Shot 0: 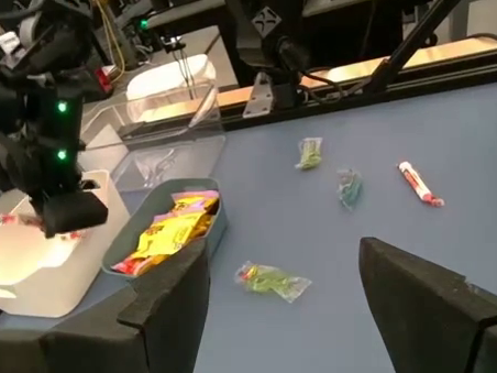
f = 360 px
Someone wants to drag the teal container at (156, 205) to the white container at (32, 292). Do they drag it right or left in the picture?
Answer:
Left
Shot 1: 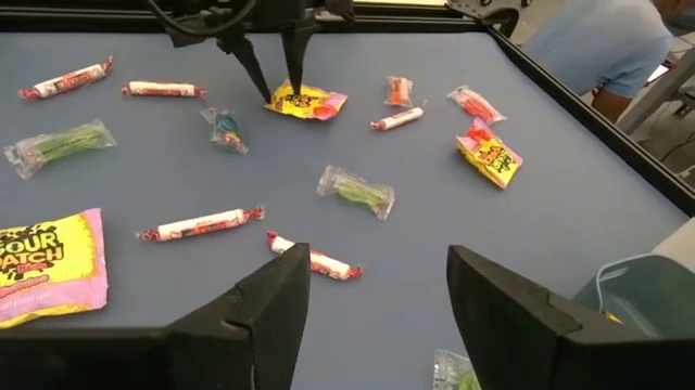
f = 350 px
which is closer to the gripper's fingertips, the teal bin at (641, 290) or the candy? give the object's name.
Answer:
The candy
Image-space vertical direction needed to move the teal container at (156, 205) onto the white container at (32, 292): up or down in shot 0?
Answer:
Down
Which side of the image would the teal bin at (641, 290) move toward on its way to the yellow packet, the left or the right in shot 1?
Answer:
Left
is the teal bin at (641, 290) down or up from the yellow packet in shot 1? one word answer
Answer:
Down
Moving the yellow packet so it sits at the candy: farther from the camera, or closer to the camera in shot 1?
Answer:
Closer
